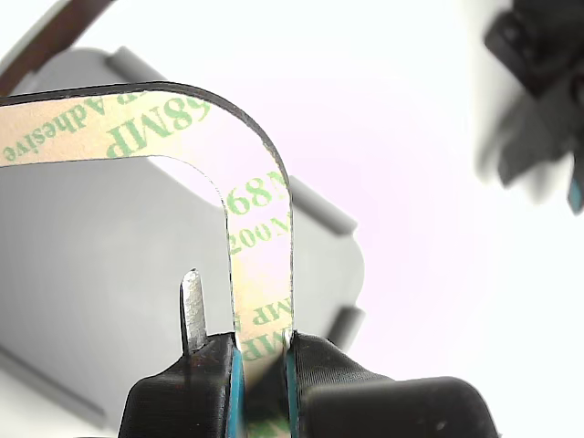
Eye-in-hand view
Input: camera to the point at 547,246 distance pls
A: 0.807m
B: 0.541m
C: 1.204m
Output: B: 0.541m
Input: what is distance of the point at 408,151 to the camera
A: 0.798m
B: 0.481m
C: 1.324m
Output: B: 0.481m
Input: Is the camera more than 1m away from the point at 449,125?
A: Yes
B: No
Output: B: No
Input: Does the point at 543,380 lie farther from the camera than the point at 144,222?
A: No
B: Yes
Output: B: Yes
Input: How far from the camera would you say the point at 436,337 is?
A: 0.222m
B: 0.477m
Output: B: 0.477m
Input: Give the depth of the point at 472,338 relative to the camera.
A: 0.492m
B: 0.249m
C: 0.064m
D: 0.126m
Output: A: 0.492m
